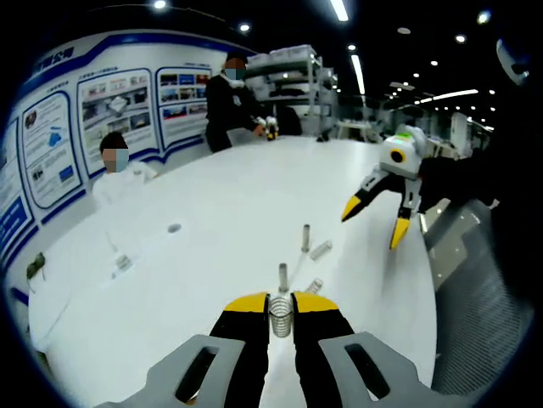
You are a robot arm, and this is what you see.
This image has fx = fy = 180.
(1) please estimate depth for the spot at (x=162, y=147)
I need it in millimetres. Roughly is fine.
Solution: It's 1783 millimetres away.
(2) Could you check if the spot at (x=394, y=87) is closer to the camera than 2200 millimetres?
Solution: no
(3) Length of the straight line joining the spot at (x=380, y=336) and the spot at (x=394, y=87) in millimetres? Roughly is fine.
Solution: I get 6299 millimetres.
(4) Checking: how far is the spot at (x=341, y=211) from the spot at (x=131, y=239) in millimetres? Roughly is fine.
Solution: Looks like 579 millimetres.
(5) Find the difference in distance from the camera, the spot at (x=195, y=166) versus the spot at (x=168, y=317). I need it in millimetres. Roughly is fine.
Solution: 738 millimetres behind.
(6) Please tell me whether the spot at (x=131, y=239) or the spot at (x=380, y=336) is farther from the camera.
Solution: The spot at (x=131, y=239) is deeper.
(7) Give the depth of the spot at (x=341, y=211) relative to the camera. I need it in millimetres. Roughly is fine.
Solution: I'd say 456 millimetres.
